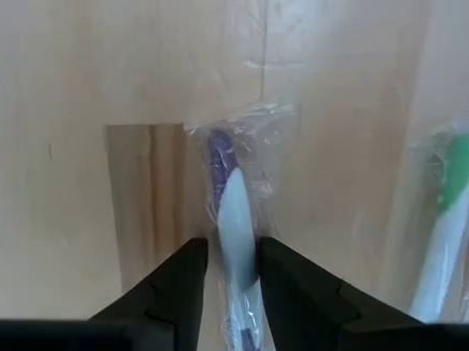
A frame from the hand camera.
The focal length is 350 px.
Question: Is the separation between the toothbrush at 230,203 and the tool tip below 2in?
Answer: Yep

